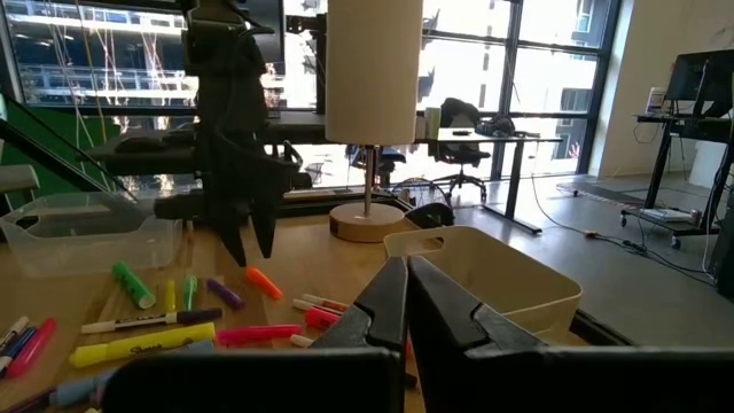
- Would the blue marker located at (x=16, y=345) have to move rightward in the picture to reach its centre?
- yes
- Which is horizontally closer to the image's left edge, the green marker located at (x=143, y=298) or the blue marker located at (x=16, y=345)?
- the blue marker
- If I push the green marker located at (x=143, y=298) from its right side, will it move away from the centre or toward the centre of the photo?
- away from the centre
